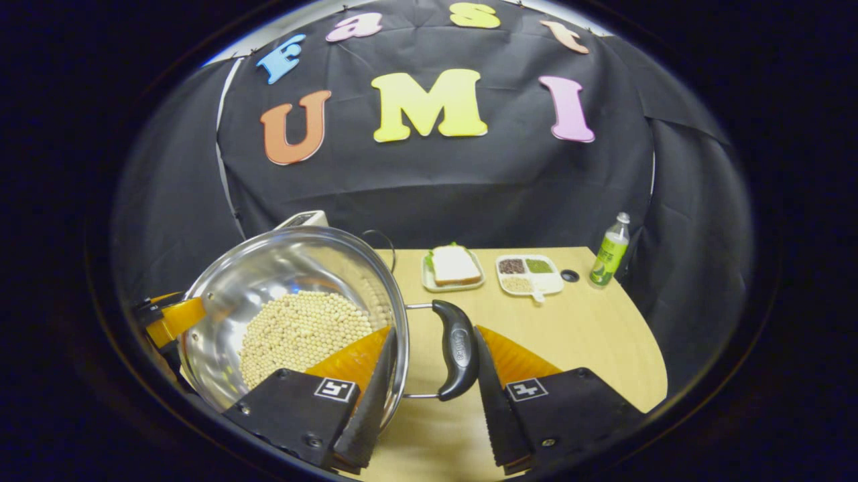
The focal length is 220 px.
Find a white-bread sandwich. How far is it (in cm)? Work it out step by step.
Position in the image: (451, 263)
Endpoints: (432, 270), (473, 260)
Span in the image = sqrt((473 - 432)^2 + (270 - 260)^2) = 42 px
Real span: about 10.5 cm
Depth = focal length * real span / span in the image = 220 * 10.5 / 42 = 55.0 cm
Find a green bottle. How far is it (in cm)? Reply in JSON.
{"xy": [615, 243], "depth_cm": 34.7}
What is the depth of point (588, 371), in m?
0.059
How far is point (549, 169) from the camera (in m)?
0.602
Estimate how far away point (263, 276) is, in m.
0.209
